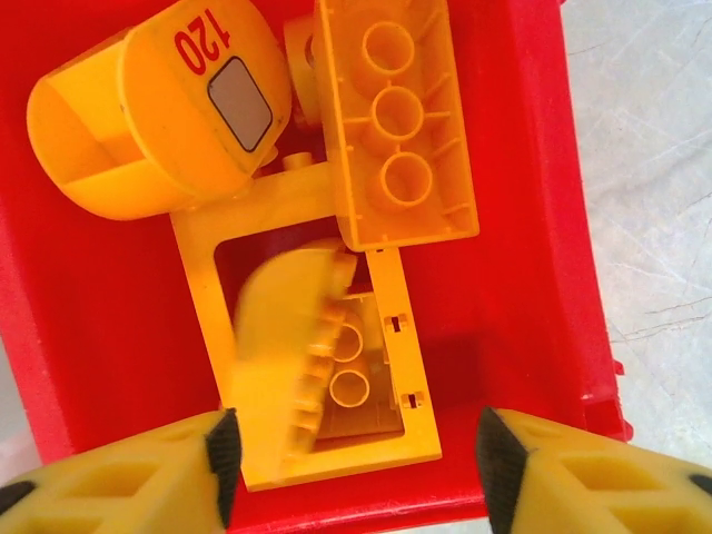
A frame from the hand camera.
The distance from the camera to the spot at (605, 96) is 15.1 cm.
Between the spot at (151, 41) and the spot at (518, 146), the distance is 7.5 cm.
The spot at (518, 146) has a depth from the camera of 8.9 cm.
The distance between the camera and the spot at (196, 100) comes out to 9.2 cm.
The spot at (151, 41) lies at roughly 8.4 cm from the camera.
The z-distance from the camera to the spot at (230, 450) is 8.8 cm.
